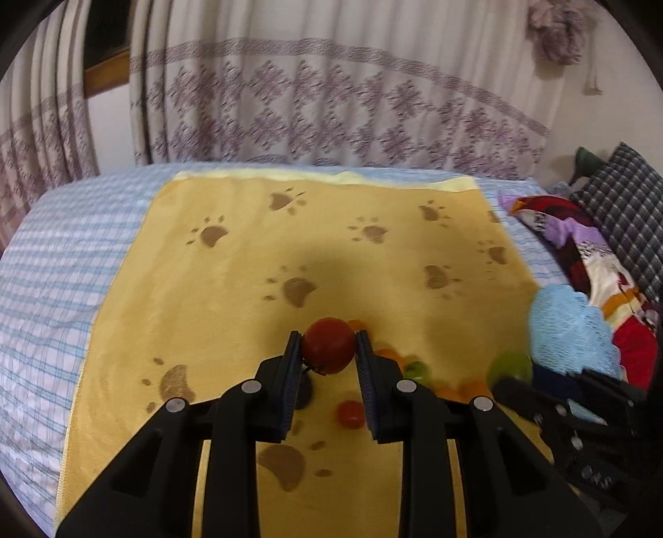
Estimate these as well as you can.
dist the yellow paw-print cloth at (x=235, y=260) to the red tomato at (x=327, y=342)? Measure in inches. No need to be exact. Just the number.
9
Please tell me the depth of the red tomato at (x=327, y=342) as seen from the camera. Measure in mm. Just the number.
108
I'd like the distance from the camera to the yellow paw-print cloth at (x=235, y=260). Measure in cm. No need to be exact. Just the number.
31
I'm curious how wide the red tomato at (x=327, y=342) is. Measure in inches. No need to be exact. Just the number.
1
